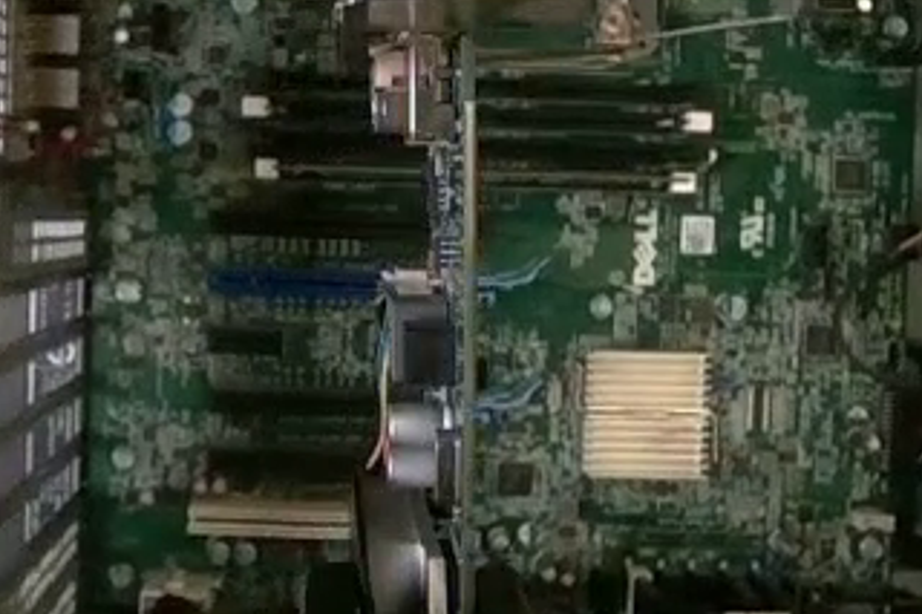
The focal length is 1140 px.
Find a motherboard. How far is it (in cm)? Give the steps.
Position in the image: (684, 183)
Edges: (78, 157), (910, 124)
Apparent span = √((910 − 78)² + (157 − 124)²) = 833 px
True span ≈ 28.8 cm
Distance from the camera = focal length × true span ÷ apparent span = 1140 × 28.8 ÷ 833 = 39.4 cm
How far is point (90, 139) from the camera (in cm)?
39.1
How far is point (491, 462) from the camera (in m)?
0.395
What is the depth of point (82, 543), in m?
0.396
